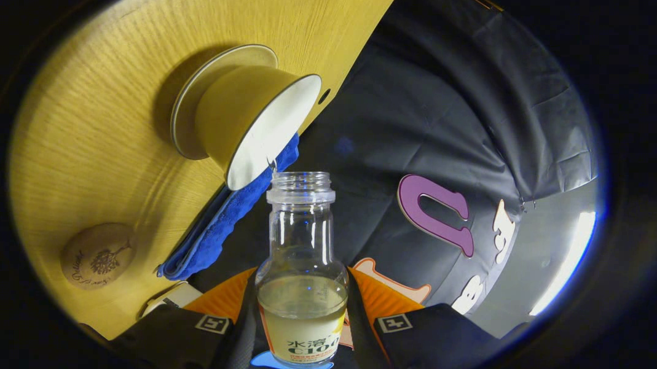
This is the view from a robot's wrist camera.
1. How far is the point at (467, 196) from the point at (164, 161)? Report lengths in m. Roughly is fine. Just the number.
0.77
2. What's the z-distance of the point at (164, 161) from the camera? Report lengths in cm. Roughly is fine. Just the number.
12
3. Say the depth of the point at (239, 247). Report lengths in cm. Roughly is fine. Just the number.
45
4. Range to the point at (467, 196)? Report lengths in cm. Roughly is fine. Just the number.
56
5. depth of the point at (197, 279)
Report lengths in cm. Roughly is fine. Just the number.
39
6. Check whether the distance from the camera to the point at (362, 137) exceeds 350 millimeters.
Yes
